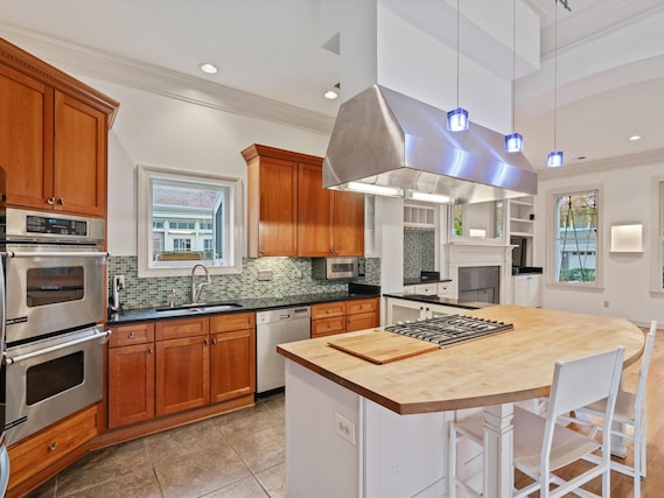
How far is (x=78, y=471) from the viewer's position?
2.28 meters

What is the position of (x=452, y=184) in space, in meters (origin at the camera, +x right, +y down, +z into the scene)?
(0.82, -0.43, 2.33)

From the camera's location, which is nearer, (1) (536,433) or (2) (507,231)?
(1) (536,433)

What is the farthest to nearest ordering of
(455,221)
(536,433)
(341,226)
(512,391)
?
(455,221)
(341,226)
(536,433)
(512,391)

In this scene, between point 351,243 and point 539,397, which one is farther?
point 351,243

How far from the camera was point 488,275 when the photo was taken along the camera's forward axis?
6.19 metres

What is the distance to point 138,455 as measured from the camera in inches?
96.3

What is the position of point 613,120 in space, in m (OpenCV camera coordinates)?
(3.73, -1.70, 4.48)

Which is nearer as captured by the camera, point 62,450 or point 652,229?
point 62,450

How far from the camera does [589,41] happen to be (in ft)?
8.68

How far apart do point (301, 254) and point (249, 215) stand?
0.69m

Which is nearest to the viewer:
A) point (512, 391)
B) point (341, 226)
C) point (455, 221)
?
point (512, 391)

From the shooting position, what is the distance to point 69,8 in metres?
2.45

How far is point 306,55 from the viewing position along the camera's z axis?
2.98 metres

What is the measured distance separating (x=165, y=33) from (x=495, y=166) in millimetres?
2632

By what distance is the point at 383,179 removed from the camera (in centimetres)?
215

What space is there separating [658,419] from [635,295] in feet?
14.4

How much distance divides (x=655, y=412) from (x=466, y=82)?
3.17m

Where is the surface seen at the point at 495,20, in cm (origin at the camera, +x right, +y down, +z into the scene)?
(115, -161, 242)

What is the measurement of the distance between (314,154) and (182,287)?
217 cm

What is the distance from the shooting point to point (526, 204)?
740cm

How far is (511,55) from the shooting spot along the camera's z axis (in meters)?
2.60

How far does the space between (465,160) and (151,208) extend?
276cm
